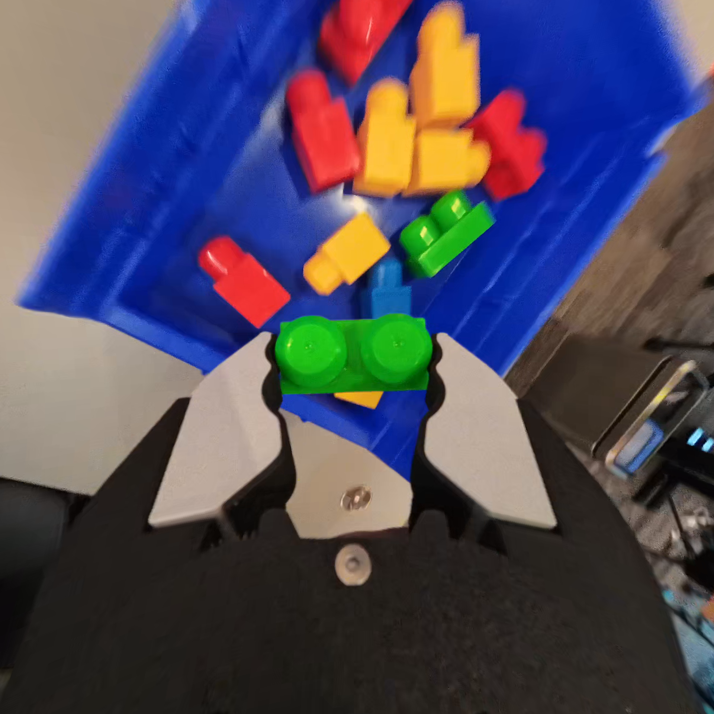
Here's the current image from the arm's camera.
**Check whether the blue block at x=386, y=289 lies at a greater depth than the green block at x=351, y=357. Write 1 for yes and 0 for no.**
1

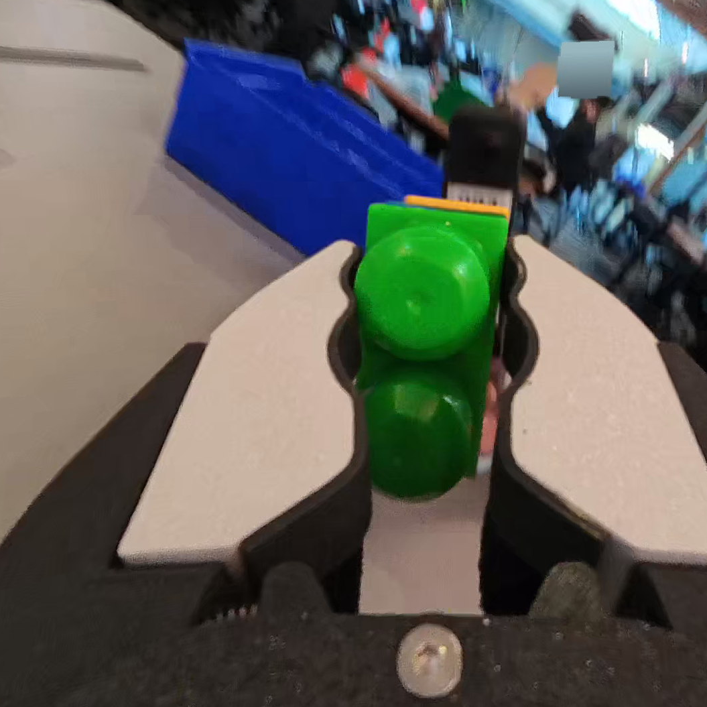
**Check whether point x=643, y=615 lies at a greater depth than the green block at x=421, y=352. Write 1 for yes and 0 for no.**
0

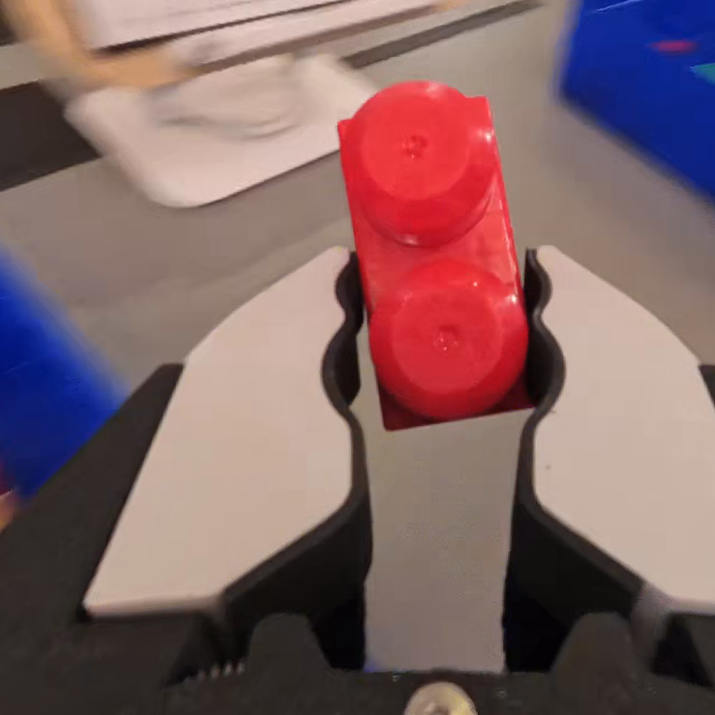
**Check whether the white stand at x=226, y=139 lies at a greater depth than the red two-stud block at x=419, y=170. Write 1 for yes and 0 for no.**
1

